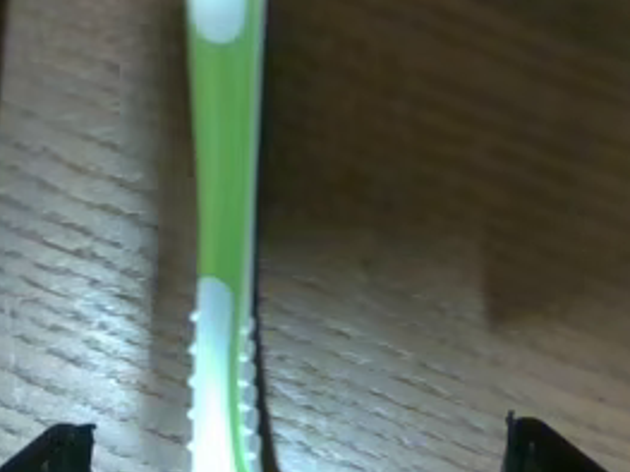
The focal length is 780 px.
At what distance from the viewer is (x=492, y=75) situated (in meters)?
0.106

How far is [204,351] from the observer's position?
0.353 ft

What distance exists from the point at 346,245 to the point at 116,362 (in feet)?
0.128

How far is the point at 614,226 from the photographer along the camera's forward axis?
4.38 inches

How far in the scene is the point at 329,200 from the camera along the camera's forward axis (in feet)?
0.364

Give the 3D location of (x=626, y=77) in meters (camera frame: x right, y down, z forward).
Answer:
(0.042, -0.022, 0.106)

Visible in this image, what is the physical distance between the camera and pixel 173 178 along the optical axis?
110 millimetres

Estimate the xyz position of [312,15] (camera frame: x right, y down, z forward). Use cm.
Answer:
(0.0, -3.0, 10.5)

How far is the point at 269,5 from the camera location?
0.104 m

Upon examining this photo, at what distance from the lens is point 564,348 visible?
4.56 inches

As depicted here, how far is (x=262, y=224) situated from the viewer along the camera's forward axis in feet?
0.367

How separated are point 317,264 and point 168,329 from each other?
0.024 metres

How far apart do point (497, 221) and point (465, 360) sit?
2.1cm

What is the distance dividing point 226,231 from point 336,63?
2.7cm

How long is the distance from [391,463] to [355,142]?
49 millimetres

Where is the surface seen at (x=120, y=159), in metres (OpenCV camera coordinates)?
(-0.028, -0.011, 0.110)

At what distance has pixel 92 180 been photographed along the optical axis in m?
0.110

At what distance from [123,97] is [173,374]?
1.66 inches
